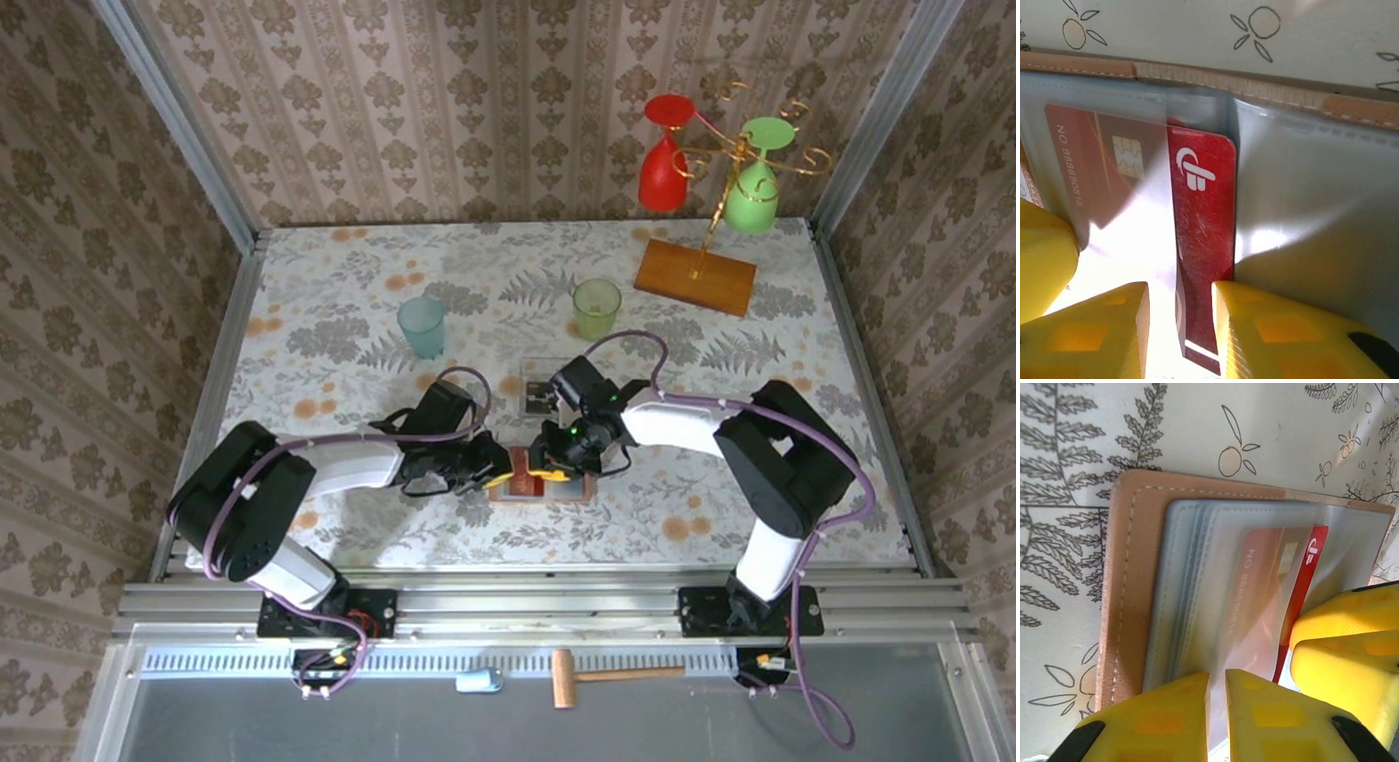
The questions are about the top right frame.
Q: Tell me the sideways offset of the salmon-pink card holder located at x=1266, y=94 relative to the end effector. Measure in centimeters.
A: right by 1.4
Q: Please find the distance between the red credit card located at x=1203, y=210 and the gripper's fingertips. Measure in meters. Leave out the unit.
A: 0.030
